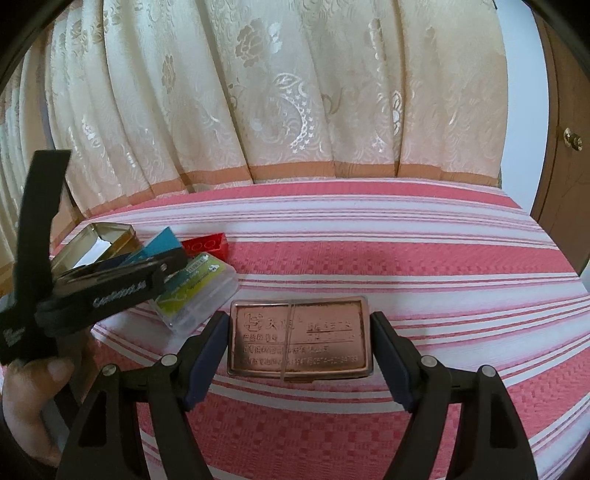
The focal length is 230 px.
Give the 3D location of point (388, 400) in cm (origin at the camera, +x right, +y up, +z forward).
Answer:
(5.7, -9.1, 11.3)

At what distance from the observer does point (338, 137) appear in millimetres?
345

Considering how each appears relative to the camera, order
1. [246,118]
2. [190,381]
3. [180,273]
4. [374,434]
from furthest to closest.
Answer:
[246,118], [180,273], [374,434], [190,381]

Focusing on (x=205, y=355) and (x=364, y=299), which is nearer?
(x=205, y=355)

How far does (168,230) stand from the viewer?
17.7 centimetres

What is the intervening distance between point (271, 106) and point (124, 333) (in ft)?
1.23

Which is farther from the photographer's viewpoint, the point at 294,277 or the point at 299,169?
the point at 299,169

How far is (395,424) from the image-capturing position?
0.10m

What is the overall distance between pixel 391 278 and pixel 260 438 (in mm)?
165

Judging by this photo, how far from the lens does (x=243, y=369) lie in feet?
0.32

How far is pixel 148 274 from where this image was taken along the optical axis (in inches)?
4.43

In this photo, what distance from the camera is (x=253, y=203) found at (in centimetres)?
33.9

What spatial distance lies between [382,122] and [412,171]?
107 mm

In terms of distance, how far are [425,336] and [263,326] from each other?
0.395ft

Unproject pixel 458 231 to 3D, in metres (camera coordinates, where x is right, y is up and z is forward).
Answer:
(0.201, 0.028, 0.231)

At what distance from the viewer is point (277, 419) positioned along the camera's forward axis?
0.369ft

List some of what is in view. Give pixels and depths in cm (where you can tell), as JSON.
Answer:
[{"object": "brown wooden door", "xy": [564, 155]}, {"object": "copper-coloured flat tin", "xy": [299, 338], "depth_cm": 10.4}, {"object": "bed", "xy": [406, 236], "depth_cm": 23.4}, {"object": "clear plastic box", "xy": [199, 292]}]

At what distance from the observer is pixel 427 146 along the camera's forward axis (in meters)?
0.31
